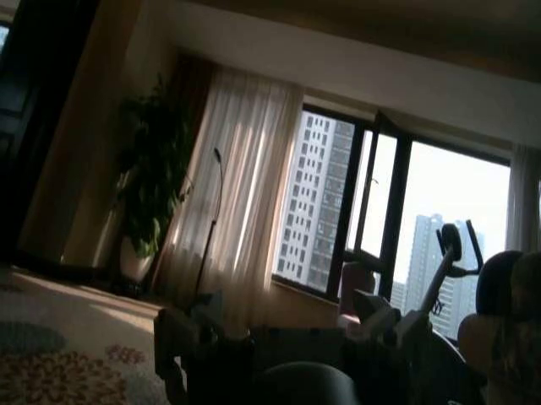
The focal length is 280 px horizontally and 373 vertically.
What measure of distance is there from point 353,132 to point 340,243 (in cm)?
110.6

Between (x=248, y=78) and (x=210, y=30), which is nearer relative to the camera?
(x=210, y=30)

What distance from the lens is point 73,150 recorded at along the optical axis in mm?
2525

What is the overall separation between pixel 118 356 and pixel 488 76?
3.113 meters

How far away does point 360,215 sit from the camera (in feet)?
10.162

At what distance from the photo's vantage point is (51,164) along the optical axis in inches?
98.73

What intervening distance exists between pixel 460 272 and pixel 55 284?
329.8 centimetres

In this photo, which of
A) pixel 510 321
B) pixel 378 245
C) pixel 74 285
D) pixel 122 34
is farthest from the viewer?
pixel 378 245

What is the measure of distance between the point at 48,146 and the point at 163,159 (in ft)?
3.265

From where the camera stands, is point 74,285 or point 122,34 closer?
point 74,285

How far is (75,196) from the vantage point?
2.454m

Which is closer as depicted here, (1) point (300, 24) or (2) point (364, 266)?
(1) point (300, 24)

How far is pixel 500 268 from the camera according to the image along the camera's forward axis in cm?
135.9

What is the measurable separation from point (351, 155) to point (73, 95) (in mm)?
3052

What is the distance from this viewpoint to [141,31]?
2.803 meters

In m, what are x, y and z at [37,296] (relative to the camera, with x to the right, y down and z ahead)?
(-1.543, 0.449, 1.791)

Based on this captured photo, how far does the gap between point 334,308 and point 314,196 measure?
105.8cm

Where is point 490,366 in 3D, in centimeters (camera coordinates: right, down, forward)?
(91.1, 50.8, 114.3)

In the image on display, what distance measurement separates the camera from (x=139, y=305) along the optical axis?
2426mm

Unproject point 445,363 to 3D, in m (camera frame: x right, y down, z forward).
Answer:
(1.353, 0.931, 2.136)

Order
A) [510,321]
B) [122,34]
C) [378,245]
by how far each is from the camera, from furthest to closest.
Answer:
[378,245]
[122,34]
[510,321]

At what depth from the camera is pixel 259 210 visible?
326.1 cm

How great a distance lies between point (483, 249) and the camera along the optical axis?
3.085m
